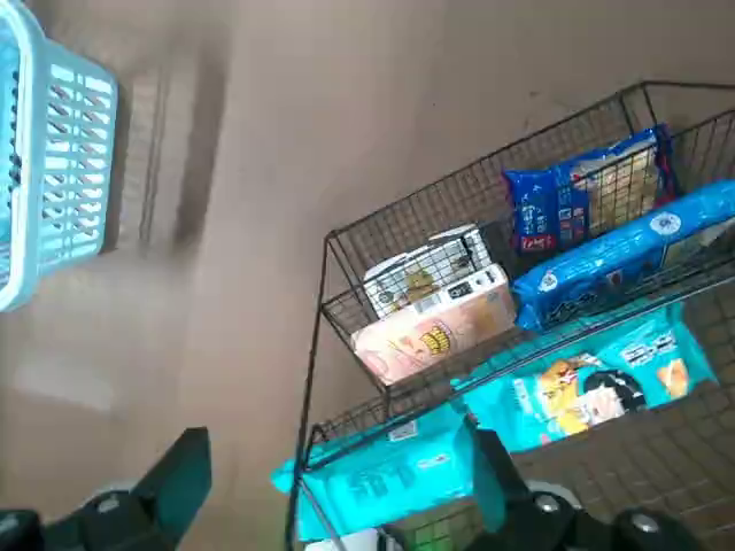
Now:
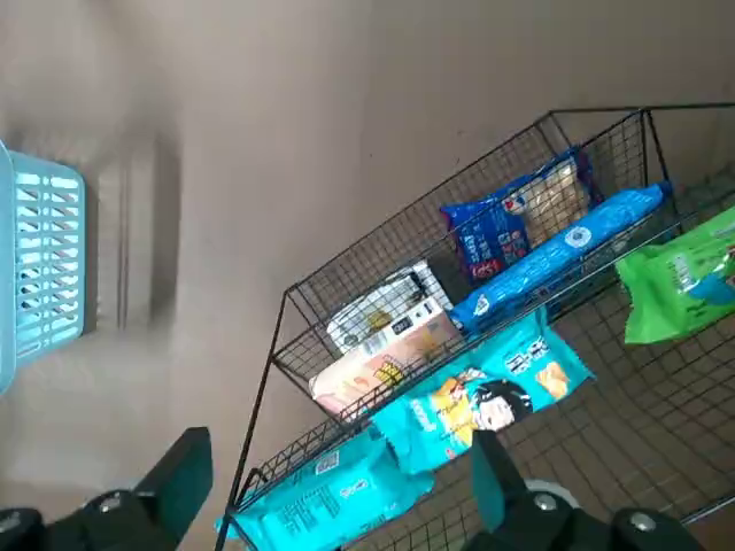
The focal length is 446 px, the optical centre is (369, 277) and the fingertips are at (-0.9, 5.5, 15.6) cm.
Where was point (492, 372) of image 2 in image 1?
[608, 361]
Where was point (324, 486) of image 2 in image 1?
[400, 455]
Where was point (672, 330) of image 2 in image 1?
out of view
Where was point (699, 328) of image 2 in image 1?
out of view
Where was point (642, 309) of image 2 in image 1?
out of view
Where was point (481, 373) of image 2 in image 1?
[597, 360]
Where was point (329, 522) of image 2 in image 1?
[400, 492]
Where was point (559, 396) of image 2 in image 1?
[677, 395]
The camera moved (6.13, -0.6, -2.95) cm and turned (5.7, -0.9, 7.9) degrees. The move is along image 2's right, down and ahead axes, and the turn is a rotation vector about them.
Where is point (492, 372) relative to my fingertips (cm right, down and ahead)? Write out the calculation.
Match in image 1: (608, 361)
Lens distortion: small
Without the rotation = (608, 361) rotated by (-5.7, 0.9, -7.9) degrees = (635, 373)
Shift in x = 635 - 492 = 143 px
Pixels from centre = 635 - 369 = 266 px
Depth = (focal length * move right - pixels from centre * move ahead) / shift = (446 * 6.13 - 266 * (-2.95)) / 143 = (2733.98 - (-784.7)) / 143 = 3518.68 / 143 = 24.6 cm
Right of the camera = (x - centre x) * depth / focal length = (492 - 369) * 24.6 / 446 = 6.8 cm
Down from the camera = (y - centre y) * depth / focal length = (372 - 277) * 24.6 / 446 = 5.2 cm
Offset = (right, down, depth) - fingertips = (6.8, 5.2, 24.6) - (-0.9, 5.5, 15.6) = (7.7, -0.3, 9.0) cm
Is that point where the fingertips would close? no
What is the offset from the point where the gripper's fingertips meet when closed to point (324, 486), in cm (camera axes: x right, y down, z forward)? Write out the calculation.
Match in image 1: (400, 455)
Lens distortion: small
Without the rotation = (400, 455) rotated by (-5.7, 0.9, -7.9) degrees = (437, 502)
Shift in x = 437 - 324 = 113 px
Pixels from centre = 437 - 369 = 68 px
Depth = (focal length * move right - pixels from centre * move ahead) / shift = (446 * 6.13 - 68 * (-2.95)) / 113 = (2733.98 - (-200.6)) / 113 = 2934.58 / 113 = 26.0 cm
Right of the camera = (x - centre x) * depth / focal length = (324 - 369) * 26.0 / 446 = -2.6 cm
Down from the camera = (y - centre y) * depth / focal length = (486 - 277) * 26.0 / 446 = 12.2 cm
Offset = (right, down, depth) - fingertips = (-2.6, 12.2, 26.0) - (-0.9, 5.5, 15.6) = (-1.7, 6.7, 10.4) cm
Is that point where the fingertips would close? no
